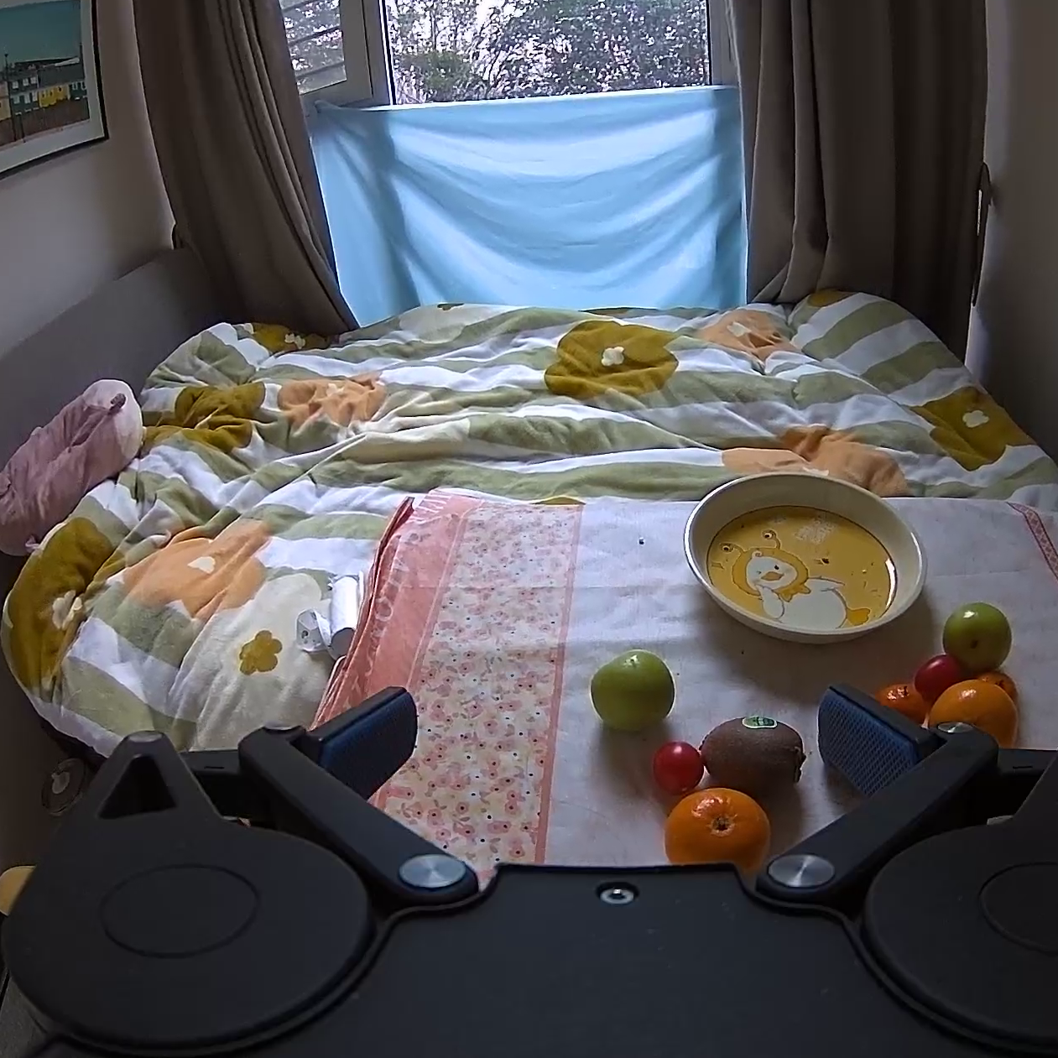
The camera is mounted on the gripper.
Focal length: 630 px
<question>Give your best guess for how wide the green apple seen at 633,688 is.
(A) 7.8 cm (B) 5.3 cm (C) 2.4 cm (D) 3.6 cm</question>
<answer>B</answer>
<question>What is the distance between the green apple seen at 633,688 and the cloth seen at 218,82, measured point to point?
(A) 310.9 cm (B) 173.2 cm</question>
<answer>B</answer>
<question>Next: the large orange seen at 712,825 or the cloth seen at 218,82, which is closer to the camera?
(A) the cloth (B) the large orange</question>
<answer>B</answer>
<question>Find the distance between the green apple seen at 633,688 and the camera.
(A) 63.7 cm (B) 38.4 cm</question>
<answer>B</answer>
